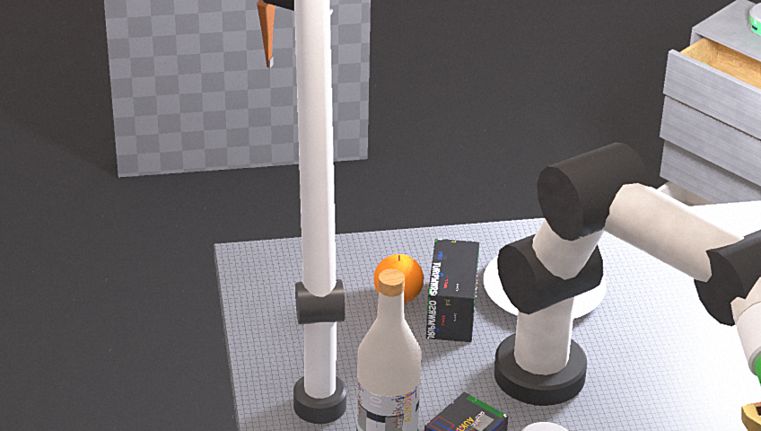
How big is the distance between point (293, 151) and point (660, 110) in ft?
2.882

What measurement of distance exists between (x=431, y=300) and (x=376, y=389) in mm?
301

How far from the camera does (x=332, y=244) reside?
2.207 meters

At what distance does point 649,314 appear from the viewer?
2520 mm

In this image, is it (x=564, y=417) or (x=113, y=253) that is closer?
(x=564, y=417)

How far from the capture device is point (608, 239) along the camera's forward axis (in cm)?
265.7

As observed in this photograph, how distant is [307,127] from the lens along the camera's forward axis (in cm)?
213.8

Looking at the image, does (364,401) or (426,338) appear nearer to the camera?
(364,401)

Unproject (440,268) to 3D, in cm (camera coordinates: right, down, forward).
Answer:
(8.1, 7.1, 246.9)

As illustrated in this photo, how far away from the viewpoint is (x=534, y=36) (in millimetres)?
4477

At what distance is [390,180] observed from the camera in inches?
156.56

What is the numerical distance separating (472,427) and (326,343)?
0.214 metres

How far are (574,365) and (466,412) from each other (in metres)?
0.168

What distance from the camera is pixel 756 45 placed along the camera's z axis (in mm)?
3437

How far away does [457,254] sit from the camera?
2494 mm

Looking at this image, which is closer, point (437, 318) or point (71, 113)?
point (437, 318)

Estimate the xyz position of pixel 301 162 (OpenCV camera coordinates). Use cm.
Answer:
(-9.5, -6.3, 216.4)

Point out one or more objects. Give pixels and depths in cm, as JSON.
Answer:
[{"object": "box", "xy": [452, 290], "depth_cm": 243.1}]
